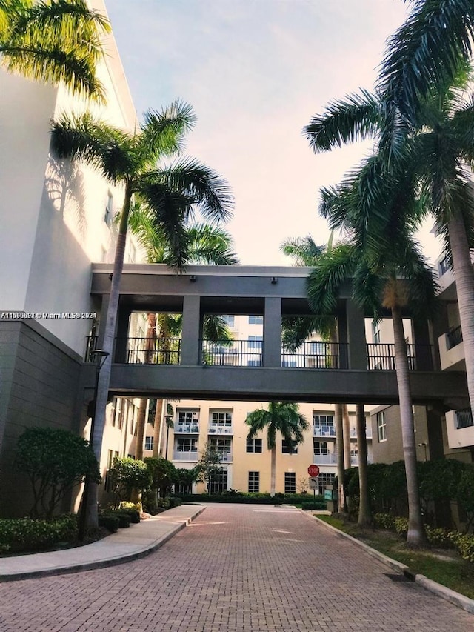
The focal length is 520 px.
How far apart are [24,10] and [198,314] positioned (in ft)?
34.0

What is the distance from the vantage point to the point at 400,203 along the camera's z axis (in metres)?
13.6

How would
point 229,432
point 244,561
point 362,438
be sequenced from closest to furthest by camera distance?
1. point 244,561
2. point 362,438
3. point 229,432

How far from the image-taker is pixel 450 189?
11.6 meters

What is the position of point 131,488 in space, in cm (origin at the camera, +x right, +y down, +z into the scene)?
(-442, 723, 2181)

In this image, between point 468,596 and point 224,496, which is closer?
point 468,596

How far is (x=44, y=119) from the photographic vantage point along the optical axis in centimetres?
1587

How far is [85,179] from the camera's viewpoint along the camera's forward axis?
18.5 m

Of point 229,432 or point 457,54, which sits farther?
point 229,432

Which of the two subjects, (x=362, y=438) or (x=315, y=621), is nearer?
(x=315, y=621)

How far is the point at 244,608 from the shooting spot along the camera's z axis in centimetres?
782

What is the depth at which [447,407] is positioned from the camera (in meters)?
18.2

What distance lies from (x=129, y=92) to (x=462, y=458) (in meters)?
20.6

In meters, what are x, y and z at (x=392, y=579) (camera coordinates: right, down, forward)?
(3.13, 5.29, 10.45)

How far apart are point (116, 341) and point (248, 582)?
11986 mm

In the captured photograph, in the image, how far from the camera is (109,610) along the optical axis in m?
7.36

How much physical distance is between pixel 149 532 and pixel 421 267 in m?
11.9

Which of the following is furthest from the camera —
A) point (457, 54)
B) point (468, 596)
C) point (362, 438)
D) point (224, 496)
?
point (224, 496)

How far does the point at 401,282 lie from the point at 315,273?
3.03 metres

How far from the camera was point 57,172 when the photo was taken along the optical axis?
52.8 feet

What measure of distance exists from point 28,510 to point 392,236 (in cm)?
1231

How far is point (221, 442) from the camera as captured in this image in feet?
179

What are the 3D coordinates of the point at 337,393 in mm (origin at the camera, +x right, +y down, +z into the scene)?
(3393, 2630, 17594)
